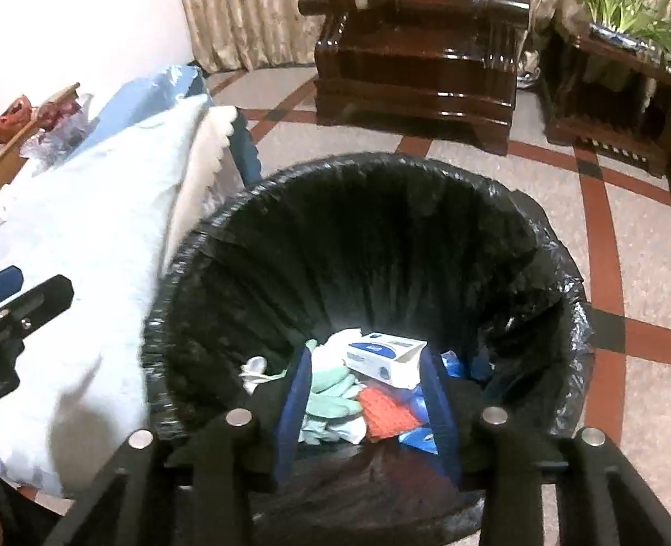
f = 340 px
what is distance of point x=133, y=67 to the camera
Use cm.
~171.5 cm

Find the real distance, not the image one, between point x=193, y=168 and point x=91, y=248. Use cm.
~18.5 cm

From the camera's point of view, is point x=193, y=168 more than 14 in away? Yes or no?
Yes

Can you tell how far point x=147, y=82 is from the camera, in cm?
~83.3 cm

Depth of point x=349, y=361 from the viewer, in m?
~0.429 m

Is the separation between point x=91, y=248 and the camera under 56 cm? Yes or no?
Yes

